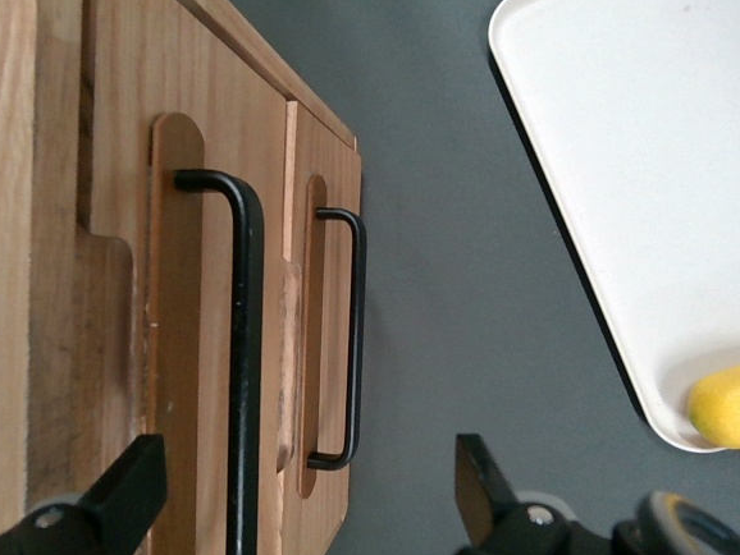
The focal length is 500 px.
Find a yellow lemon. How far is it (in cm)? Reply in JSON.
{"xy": [716, 394], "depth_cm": 33.3}
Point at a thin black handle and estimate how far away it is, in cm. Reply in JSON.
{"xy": [325, 462], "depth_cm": 31.6}
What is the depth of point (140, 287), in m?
0.164
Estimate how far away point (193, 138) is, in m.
0.187
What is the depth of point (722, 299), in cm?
36.1
